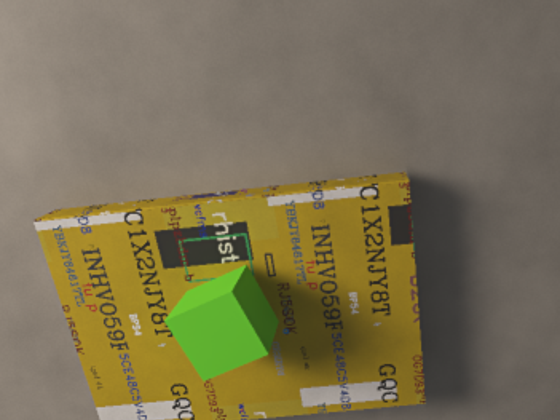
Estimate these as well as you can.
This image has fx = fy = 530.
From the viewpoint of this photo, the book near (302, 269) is 0.260 m away.
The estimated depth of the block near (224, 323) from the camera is 0.235 m.
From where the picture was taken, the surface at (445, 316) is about 0.277 m away.
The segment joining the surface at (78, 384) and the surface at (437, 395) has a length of 0.210 m.
